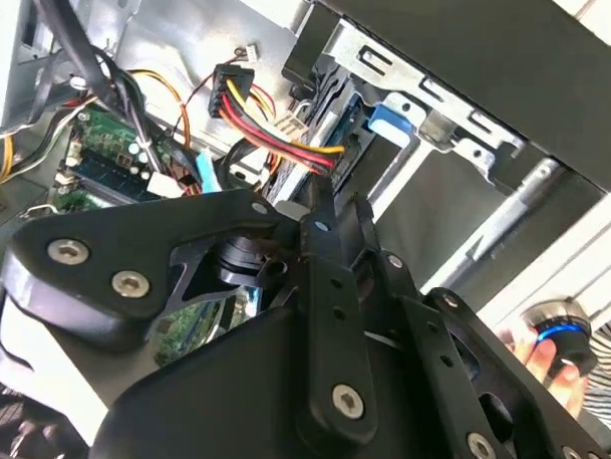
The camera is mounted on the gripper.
- farthest of the point at (48, 232) and the point at (113, 127): point at (113, 127)
- measured distance the point at (246, 372) to the point at (532, 284) (mm): 405
- the point at (549, 284) camera depth (mm): 394
- the point at (113, 127) to the point at (549, 284) straight line (mm): 424
- the point at (523, 93) ↔ the point at (175, 210) distance (mm): 119
- the point at (532, 284) depth (mm): 394
- the point at (246, 372) z-depth (mm): 67
